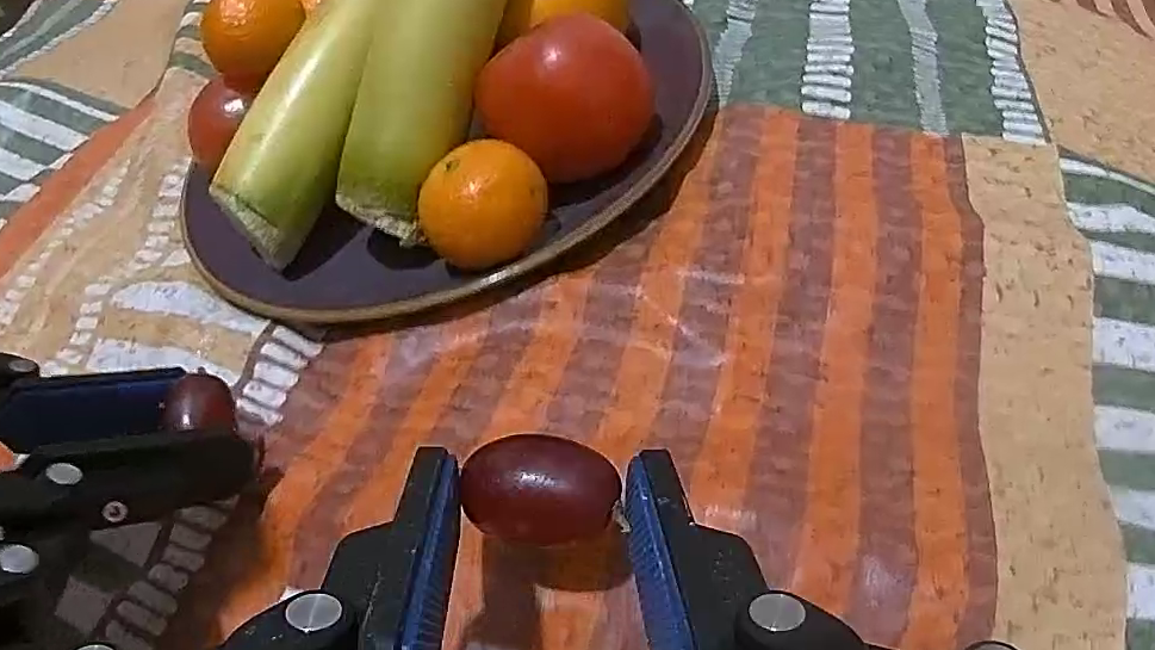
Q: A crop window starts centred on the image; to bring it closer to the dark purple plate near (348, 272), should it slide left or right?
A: left
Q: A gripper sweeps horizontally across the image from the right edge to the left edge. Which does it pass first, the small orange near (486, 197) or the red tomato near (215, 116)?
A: the small orange
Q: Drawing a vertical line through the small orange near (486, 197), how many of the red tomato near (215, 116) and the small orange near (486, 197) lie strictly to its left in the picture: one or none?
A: one
